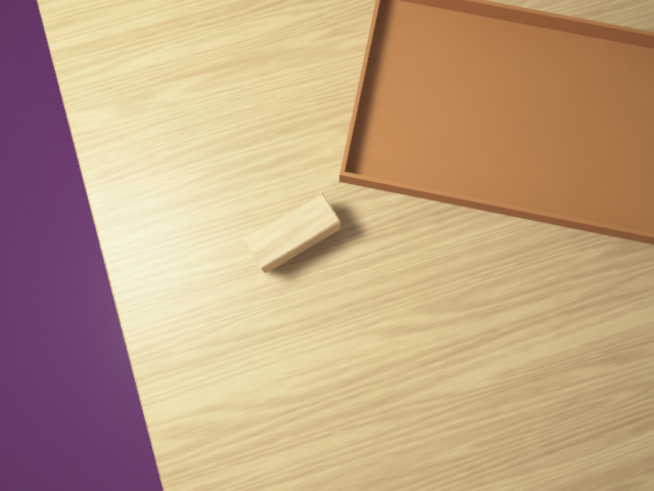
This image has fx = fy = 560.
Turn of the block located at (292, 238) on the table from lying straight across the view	31°
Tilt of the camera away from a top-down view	9°
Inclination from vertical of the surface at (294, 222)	90°
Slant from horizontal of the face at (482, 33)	0°
